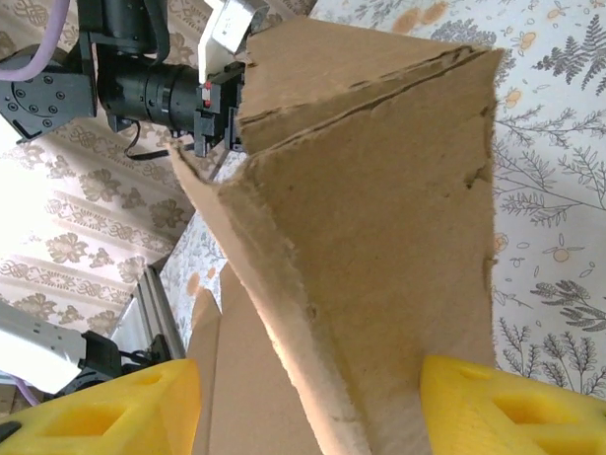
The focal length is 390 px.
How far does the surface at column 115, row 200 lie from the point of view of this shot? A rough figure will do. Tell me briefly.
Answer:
745 mm.
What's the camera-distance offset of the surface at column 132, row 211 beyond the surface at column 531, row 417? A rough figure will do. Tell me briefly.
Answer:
by 697 mm
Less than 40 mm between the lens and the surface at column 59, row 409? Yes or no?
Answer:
No
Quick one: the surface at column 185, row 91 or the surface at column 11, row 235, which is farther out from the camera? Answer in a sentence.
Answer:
The surface at column 11, row 235 is deeper.
